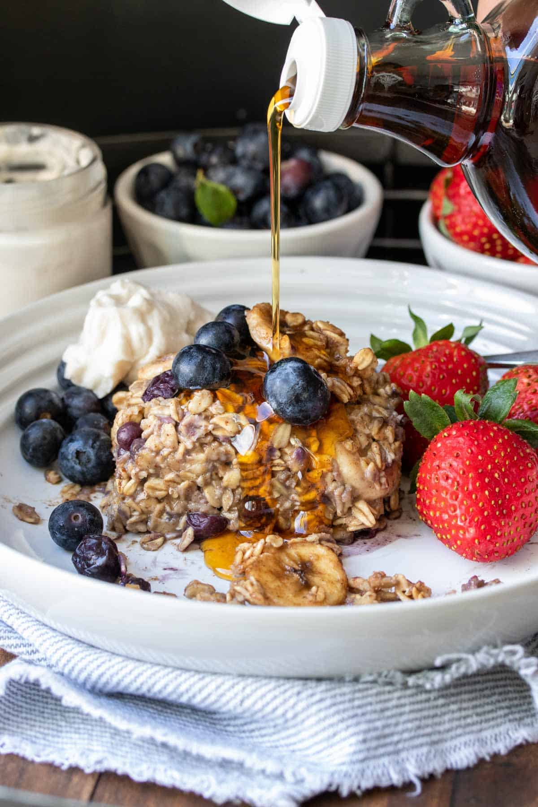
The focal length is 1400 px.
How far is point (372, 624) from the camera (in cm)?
35.6
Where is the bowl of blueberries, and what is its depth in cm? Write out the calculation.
Position in the image: (238, 201)
Endpoints: (117, 201), (381, 201)
Span in pixels = 381 − 117 = 264 px
Physical span ≈ 10.8 cm
Distance from the camera = focal length × physical span ÷ span in pixels = 1400 × 10.8 ÷ 264 = 57.3 cm
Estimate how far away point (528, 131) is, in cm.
39.7
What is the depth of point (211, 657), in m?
0.37
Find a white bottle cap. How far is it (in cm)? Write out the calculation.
Position in the image: (321, 72)
Endpoints: (315, 130), (327, 17)
Span in pixels = √((327 − 315)² + (130 − 17)²) = 114 px
Physical span ≈ 3.0 cm
Distance from the camera = focal length × physical span ÷ span in pixels = 1400 × 3.0 ÷ 114 = 36.8 cm
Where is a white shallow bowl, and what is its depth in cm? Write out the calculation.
Position in the image: (245, 243)
Endpoints: (124, 228), (378, 219)
Span in pixels = √((378 − 124)² + (228 − 219)²) = 254 px
Physical span ≈ 10.2 cm
Distance from the camera = focal length × physical span ÷ span in pixels = 1400 × 10.2 ÷ 254 = 56.2 cm
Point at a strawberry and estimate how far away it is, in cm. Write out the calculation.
Position in the image: (431, 371)
Endpoints: (404, 466), (451, 323)
Span in pixels = √((451 − 404)² + (466 − 323)²) = 151 px
Physical span ≈ 4.8 cm
Distance from the camera = focal length × physical span ÷ span in pixels = 1400 × 4.8 ÷ 151 = 44.5 cm
